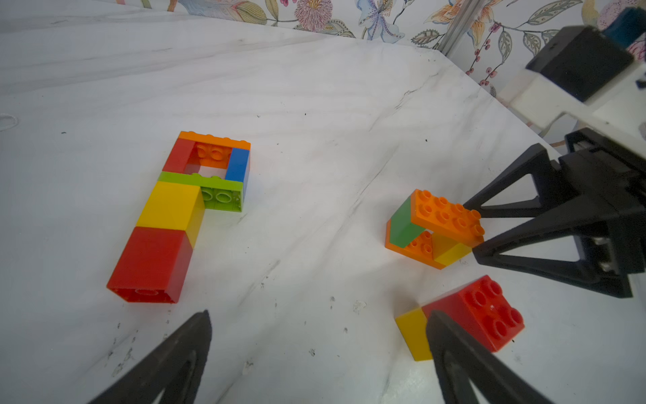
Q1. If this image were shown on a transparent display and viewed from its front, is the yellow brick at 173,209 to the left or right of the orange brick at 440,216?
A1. Left.

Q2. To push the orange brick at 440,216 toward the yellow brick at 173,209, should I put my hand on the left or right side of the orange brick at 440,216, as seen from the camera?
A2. Right.

